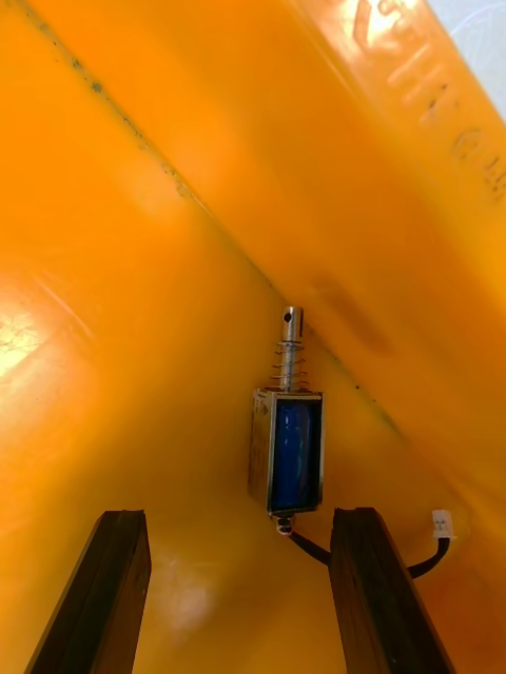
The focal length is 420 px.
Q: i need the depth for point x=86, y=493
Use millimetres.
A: Approx. 106 mm.
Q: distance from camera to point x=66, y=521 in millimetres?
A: Approx. 106 mm.
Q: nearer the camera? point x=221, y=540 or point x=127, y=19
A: Point x=127, y=19.
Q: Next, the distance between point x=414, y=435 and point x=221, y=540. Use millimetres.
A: Approx. 64 mm.
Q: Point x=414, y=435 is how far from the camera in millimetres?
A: Approx. 122 mm.
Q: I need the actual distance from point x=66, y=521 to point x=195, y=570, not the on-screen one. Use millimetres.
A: Approx. 38 mm.
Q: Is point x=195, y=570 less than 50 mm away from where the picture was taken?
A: Nope.
